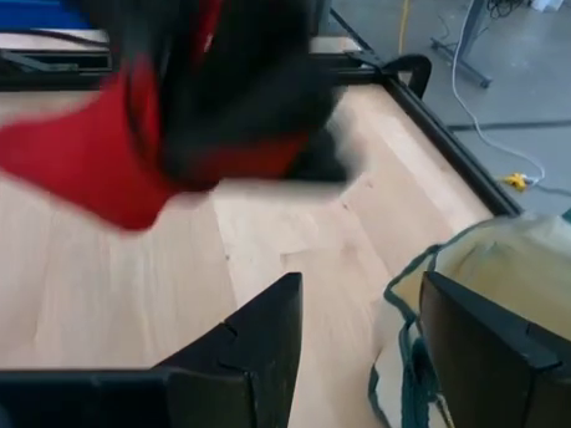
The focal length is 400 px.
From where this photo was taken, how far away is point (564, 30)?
Somewhere near 3.671 m.
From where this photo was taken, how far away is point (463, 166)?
Somewhere near 0.483 m.
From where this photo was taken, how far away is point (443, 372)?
Somewhere near 0.086 m.
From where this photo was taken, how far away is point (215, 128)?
Somewhere near 0.140 m.
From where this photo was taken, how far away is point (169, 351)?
Somewhere near 0.294 m.
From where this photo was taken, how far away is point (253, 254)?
Somewhere near 0.364 m.
